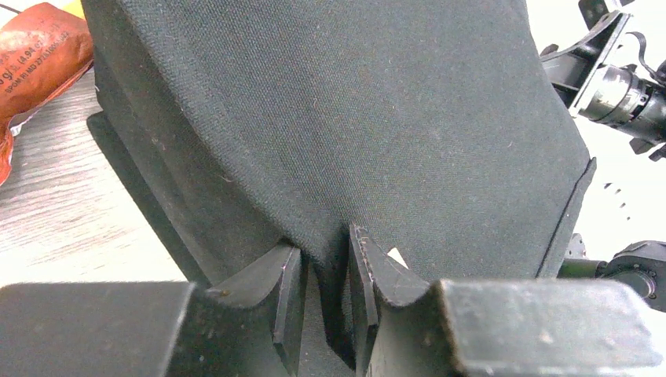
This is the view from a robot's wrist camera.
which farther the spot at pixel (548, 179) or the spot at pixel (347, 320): the spot at pixel (548, 179)
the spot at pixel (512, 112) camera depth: 9 in
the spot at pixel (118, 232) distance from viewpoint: 10 in
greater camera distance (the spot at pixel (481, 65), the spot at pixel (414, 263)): the spot at pixel (481, 65)
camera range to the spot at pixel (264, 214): 4 in
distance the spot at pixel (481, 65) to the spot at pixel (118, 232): 11 in
